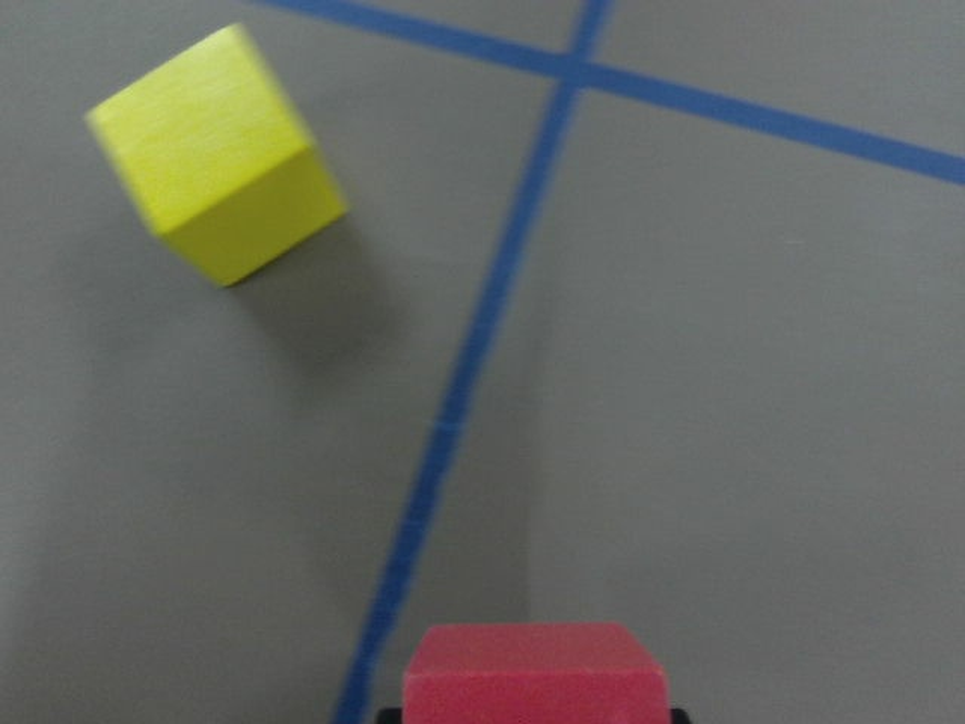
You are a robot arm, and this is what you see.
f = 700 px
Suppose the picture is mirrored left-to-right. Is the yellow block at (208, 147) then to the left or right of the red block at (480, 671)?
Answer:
right
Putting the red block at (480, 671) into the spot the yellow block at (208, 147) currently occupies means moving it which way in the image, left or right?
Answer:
left
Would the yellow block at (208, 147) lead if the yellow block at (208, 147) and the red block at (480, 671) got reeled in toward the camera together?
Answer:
no
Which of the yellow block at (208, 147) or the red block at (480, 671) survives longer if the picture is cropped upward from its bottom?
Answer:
the yellow block
